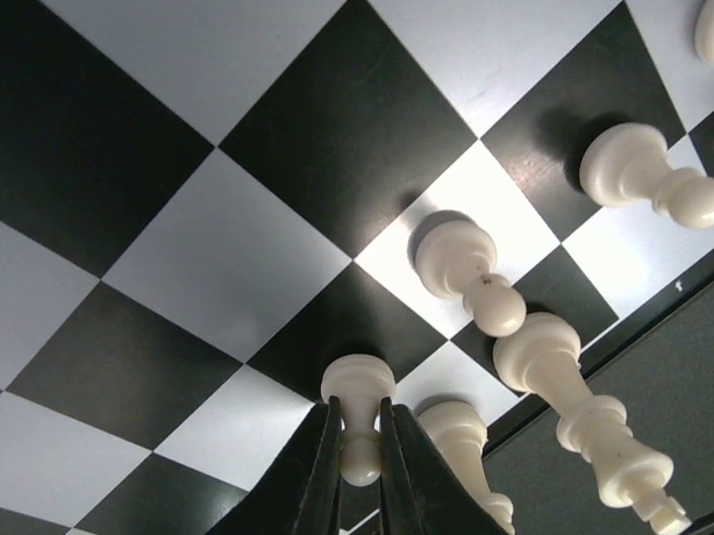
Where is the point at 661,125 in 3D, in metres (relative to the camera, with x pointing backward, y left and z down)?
(-0.086, -0.058, -0.027)

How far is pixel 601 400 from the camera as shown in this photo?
83 millimetres

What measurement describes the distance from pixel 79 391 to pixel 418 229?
7.3 centimetres

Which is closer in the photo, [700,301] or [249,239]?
[249,239]

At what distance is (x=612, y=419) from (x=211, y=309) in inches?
2.99

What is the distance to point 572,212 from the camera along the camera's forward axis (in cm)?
9.2

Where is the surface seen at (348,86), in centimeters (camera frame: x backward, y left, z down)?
(-7.1, 0.1, -2.8)

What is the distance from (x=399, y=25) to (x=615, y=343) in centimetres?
9.4

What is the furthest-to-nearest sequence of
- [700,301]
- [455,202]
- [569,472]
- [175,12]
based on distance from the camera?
[569,472], [700,301], [455,202], [175,12]

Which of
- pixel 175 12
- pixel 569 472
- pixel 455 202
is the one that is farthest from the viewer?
pixel 569 472

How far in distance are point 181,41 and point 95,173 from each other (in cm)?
2.4

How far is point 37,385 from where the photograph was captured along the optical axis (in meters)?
0.087

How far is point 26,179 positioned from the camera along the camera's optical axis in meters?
0.069

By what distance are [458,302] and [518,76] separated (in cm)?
4.5

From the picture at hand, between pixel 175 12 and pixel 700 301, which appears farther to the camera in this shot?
pixel 700 301

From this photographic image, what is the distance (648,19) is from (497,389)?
0.271ft

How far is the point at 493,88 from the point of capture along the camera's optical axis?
76mm

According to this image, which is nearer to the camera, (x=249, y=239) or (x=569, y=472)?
(x=249, y=239)

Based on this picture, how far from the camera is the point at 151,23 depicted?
62mm

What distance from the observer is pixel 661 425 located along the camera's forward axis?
0.547 feet

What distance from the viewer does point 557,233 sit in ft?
0.307

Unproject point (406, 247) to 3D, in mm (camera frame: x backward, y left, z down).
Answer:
(-88, -9, -4)

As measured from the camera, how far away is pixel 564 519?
0.610 ft
